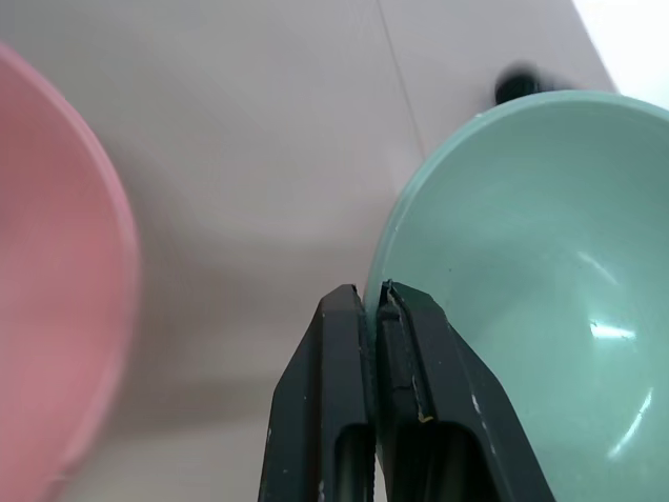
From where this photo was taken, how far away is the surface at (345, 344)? approx. 6.9 centimetres
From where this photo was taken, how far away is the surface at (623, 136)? approx. 11.3 centimetres
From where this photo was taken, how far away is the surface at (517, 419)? approx. 6.2 centimetres
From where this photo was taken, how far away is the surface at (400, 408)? approx. 6.2 centimetres
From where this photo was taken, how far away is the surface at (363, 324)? approx. 7.5 centimetres
